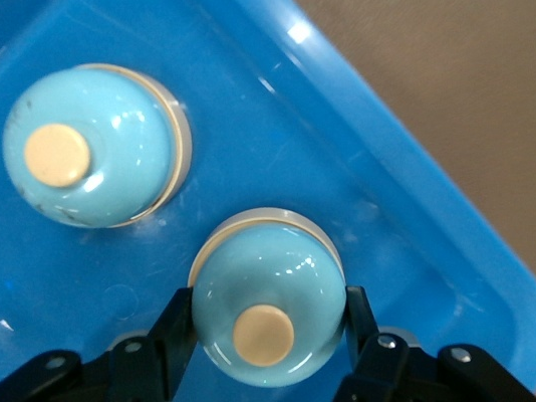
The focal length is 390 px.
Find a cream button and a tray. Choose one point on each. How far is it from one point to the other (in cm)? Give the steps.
Cream button: pixel (55, 151), depth ≈ 11.9 cm
Tray: pixel (167, 0), depth ≈ 15.6 cm
Difference across the image ≈ 6.6 cm
Depth difference = 15.6 - 11.9 = 3.7 cm
Distance = sqrt(difference across the image^2 + depth difference^2) = sqrt(6.6^2 + 3.7^2) = 7.6 cm
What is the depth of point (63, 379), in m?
0.099
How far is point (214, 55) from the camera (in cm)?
15.9
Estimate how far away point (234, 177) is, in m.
0.165
